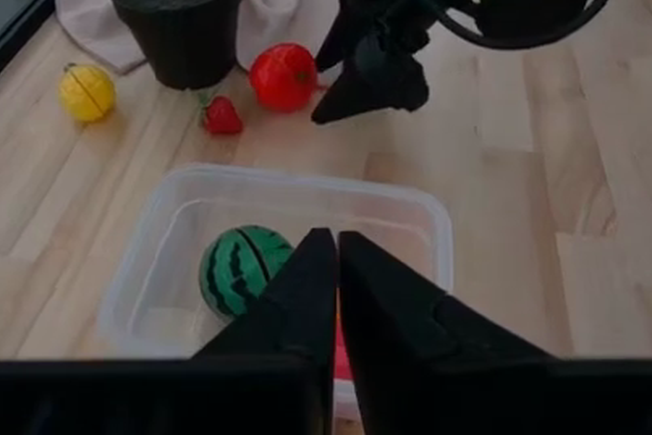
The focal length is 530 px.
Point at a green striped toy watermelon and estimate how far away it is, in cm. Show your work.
Pixel: (246, 254)
Edge pixels: (206, 301), (271, 230)
Span in the image = sqrt((271 - 206)^2 + (301 - 230)^2) = 96 px
Physical span: about 5.8 cm
Distance = focal length * physical span / span in the image = 530 * 5.8 / 96 = 32.0 cm
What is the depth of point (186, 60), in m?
0.47
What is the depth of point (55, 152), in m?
0.46
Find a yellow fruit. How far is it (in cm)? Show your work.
Pixel: (84, 86)
Edge pixels: (88, 65), (88, 122)
Span in the image = 122 - 65 = 57 px
Physical span: about 5.1 cm
Distance = focal length * physical span / span in the image = 530 * 5.1 / 57 = 47.4 cm
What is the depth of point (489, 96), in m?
0.48
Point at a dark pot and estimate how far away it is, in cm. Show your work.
Pixel: (185, 36)
Edge pixels: (120, 16), (237, 16)
Span in the image = 237 - 120 = 117 px
Physical span: about 9.9 cm
Distance = focal length * physical span / span in the image = 530 * 9.9 / 117 = 44.8 cm
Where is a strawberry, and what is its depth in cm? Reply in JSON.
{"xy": [222, 122], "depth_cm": 45.1}
